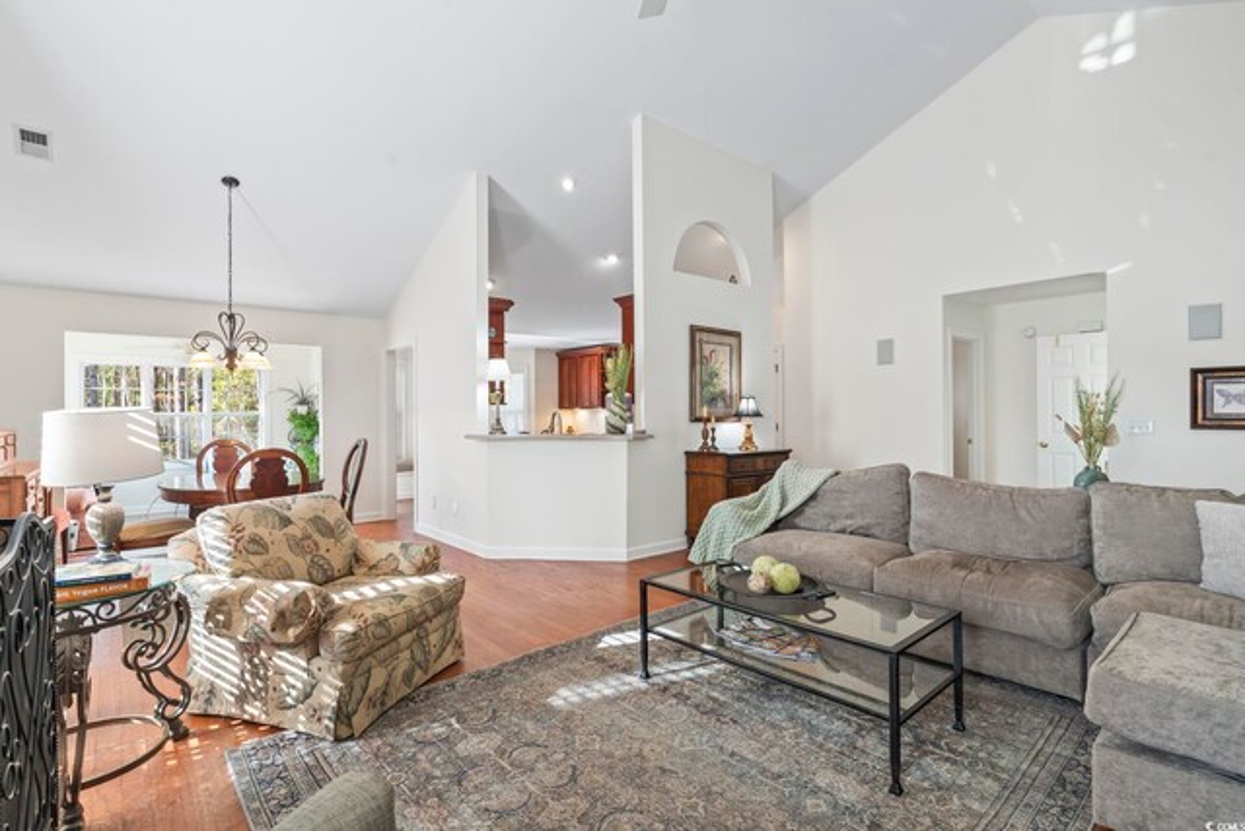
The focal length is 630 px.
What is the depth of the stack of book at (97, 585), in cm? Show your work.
Endpoints: (55, 586), (150, 574)
True size ≈ 29.7 cm
Size in the image = √((150 − 55)² + (586 − 574)²) = 96 px
Depth = focal length × true size / size in the image = 630 × 29.7 / 96 = 194.9 cm
